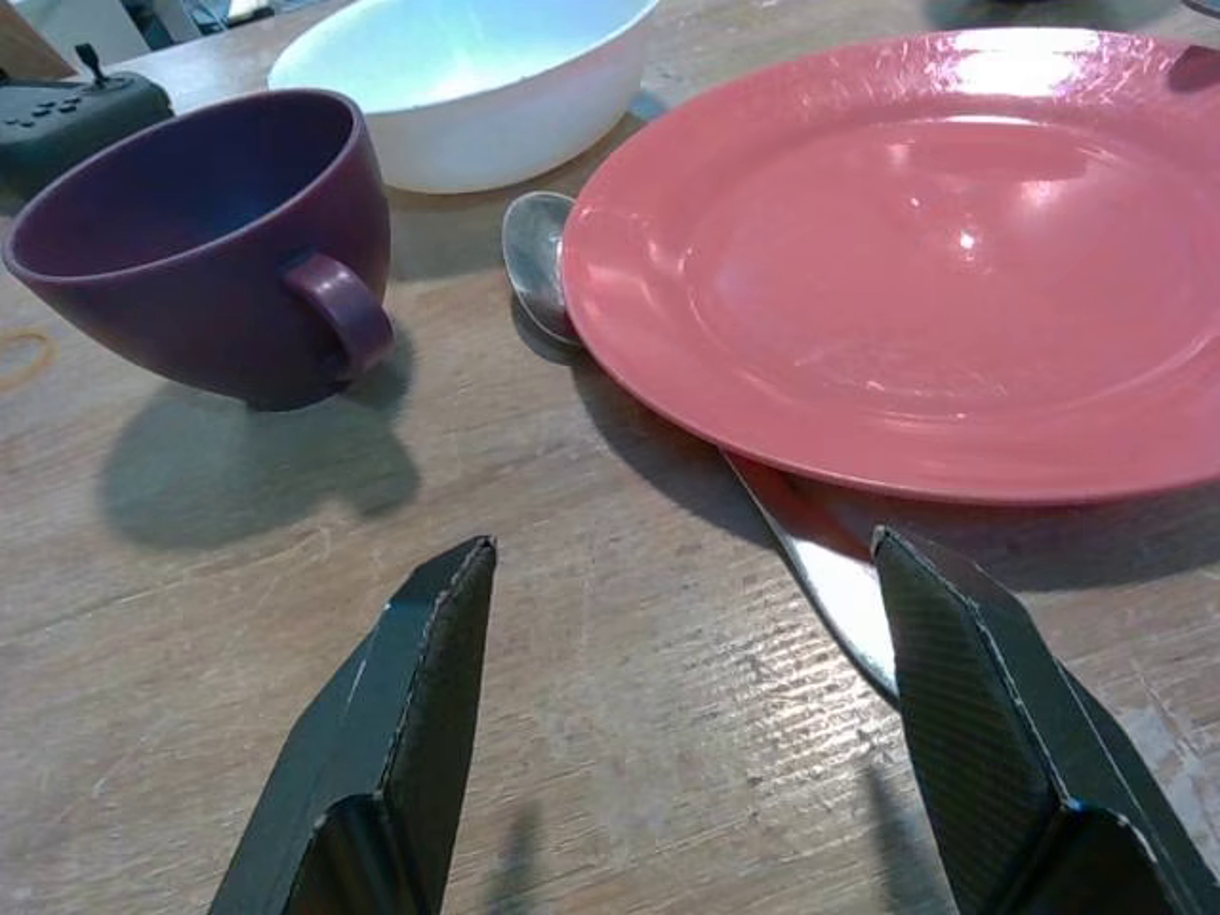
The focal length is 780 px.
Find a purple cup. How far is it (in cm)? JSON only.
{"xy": [208, 248], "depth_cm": 17.6}
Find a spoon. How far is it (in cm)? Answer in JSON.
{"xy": [542, 260], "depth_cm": 23.9}
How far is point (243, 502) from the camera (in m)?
0.215
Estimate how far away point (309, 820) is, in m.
0.063
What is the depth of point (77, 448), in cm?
25.0
